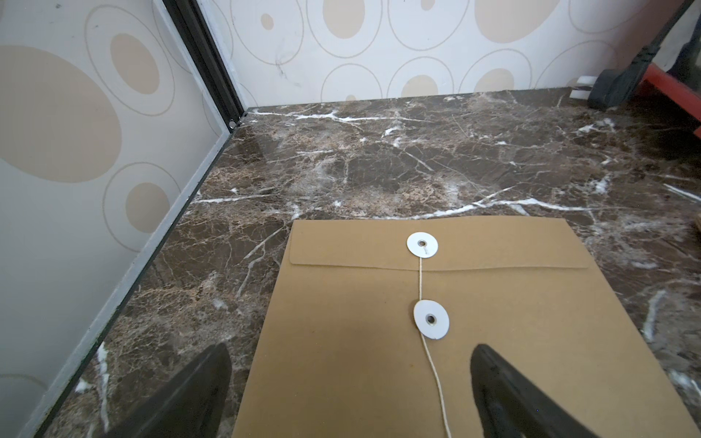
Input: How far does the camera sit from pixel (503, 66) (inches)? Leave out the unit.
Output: 14.4
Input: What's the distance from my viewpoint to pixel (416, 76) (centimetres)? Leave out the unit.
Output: 38.9
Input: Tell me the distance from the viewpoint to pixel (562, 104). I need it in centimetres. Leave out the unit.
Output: 31.3
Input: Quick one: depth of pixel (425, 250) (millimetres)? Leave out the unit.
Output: 202
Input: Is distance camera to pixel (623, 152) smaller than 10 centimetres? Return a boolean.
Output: false
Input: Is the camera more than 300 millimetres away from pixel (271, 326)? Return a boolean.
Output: false
